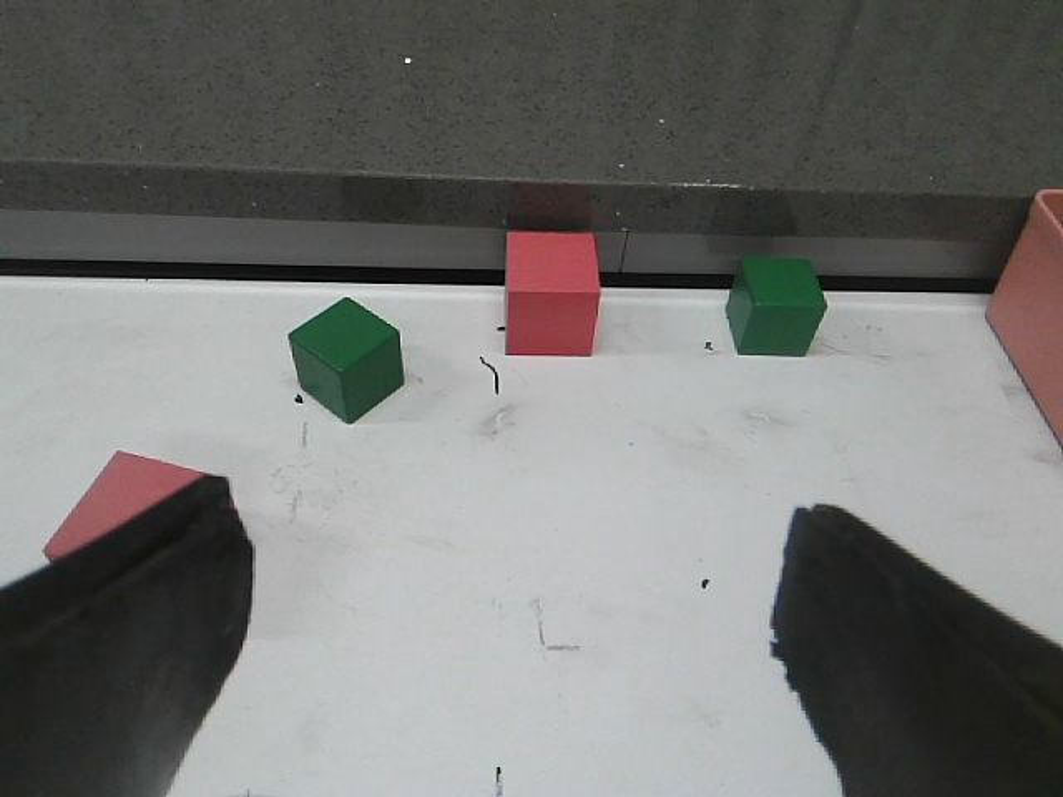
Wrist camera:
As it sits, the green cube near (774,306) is 5 centimetres tall.
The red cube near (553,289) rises 6 centimetres from the tabletop.
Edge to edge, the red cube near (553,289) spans 6 centimetres.
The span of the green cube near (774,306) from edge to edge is 7 centimetres.
